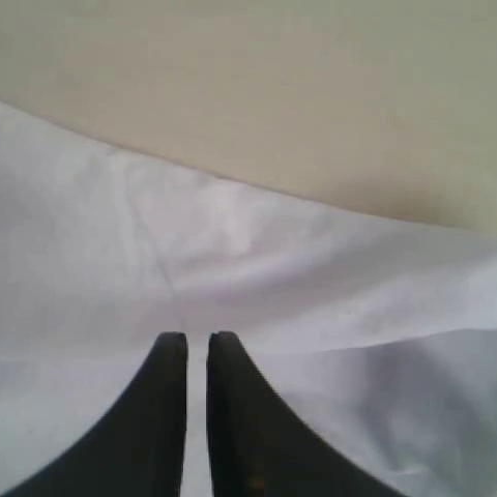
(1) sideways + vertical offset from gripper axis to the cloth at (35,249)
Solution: Shift 73 millimetres left and 21 millimetres down.
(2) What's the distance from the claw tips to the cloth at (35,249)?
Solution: I estimate 143 millimetres.
